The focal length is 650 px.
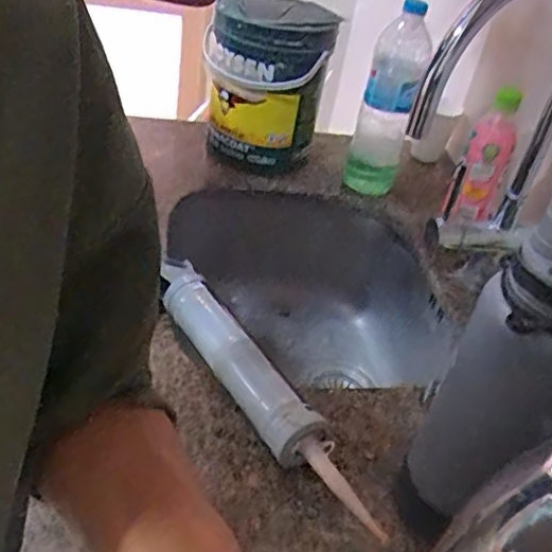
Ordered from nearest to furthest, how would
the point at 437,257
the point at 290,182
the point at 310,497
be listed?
the point at 310,497, the point at 437,257, the point at 290,182

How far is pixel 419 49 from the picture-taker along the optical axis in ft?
2.979

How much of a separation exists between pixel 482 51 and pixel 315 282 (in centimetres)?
46.1

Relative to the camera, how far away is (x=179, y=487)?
1.038 feet

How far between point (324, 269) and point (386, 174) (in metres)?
0.184

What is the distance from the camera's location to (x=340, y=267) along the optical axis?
3.454ft

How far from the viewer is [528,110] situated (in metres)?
0.822

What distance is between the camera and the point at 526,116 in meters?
0.830

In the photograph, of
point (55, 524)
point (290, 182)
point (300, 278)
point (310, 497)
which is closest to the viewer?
point (55, 524)

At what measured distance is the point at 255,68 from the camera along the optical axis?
896 millimetres

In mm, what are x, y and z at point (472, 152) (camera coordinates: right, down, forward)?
(257, -163, 847)

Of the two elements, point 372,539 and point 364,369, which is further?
point 364,369

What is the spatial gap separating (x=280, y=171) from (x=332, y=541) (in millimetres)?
583

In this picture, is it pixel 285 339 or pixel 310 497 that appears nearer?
pixel 310 497

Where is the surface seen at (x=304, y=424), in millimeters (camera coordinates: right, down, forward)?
(24, 125, 543)

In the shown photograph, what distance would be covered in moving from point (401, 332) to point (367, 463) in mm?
403

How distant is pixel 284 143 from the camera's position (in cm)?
96.7

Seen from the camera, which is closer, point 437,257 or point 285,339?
point 437,257

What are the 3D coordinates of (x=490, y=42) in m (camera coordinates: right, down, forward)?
(0.336, -0.366, 1.015)

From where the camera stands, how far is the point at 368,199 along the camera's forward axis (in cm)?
98.7

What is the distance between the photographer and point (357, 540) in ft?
1.714

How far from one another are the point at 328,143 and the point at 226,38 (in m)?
0.256

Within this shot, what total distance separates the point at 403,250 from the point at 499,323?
1.758 ft
